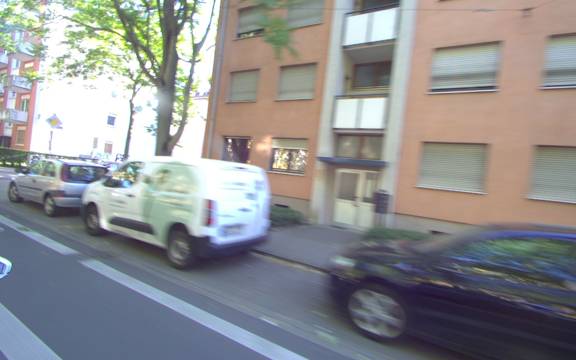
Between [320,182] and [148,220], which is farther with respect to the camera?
[320,182]

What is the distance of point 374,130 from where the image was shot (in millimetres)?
10249

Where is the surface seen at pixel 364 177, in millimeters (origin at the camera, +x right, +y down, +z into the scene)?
(2709, -361, 10619)

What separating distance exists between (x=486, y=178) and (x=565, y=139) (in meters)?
1.95

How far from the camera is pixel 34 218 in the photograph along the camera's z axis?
24.0 ft

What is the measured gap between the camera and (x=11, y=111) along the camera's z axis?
2471 centimetres

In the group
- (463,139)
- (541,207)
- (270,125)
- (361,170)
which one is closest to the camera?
(541,207)

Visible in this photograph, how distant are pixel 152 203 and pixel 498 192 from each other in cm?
885

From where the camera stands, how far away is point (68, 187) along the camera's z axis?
7.50 meters

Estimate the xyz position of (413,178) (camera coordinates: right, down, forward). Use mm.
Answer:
(3971, -294, 9472)

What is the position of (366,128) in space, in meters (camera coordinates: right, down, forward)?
(2.65, -1.96, 10.11)

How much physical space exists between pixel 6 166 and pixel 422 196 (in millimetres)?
28317

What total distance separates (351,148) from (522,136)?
6.06 m

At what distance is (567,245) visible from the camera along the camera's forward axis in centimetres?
260

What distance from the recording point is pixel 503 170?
27.2 ft

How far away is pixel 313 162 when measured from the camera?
37.2ft

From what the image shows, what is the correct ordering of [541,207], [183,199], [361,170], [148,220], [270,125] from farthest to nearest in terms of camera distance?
[270,125], [361,170], [541,207], [148,220], [183,199]

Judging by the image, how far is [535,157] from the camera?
8.07m

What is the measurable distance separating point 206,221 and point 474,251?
11.3 feet

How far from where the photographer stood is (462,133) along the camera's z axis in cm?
885

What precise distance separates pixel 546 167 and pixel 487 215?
1856 millimetres

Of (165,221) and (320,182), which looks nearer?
(165,221)

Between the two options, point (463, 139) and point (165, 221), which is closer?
point (165, 221)
